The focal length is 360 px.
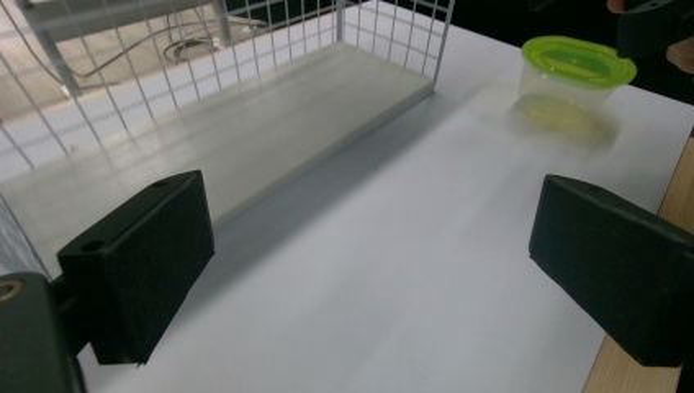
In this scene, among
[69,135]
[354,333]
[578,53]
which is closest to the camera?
[354,333]

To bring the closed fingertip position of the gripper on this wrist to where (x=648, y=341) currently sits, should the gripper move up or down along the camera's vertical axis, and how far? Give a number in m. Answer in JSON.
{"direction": "down", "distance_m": 0.021}

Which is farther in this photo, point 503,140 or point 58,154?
point 503,140

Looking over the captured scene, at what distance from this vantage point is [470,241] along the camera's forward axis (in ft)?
0.88

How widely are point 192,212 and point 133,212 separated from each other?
0.050ft

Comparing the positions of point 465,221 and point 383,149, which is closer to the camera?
point 465,221

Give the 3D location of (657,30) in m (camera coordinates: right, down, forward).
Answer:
(0.161, -0.085, 0.182)

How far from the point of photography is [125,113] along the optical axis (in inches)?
13.78

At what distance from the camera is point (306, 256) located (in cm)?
25.3

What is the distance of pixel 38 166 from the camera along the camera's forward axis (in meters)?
0.29

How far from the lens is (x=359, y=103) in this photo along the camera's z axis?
36.8 cm

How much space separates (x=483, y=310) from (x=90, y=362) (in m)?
0.23

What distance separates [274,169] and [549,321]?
8.86 inches

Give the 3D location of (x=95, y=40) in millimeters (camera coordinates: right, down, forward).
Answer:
(-1218, -760, 1713)

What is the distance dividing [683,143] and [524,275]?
27.9 centimetres

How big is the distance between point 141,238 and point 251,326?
166 millimetres

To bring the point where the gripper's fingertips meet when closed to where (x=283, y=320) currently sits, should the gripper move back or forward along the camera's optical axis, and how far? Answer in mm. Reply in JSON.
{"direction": "forward", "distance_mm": 107}

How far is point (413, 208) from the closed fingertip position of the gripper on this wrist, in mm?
181

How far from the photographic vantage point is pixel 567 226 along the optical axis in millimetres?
85

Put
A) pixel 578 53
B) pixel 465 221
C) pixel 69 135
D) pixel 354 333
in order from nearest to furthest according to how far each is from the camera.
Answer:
1. pixel 354 333
2. pixel 465 221
3. pixel 69 135
4. pixel 578 53

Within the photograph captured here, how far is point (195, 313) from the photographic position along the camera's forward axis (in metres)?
0.22

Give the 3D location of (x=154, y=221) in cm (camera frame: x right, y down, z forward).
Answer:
(-3.8, 0.5, 7.1)

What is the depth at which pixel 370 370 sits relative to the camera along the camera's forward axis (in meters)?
0.20

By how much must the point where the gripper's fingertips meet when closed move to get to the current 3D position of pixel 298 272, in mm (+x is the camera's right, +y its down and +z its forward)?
(-43, 46, 131)

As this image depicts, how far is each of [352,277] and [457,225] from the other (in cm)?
9.6

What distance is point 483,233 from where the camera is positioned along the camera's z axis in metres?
0.27
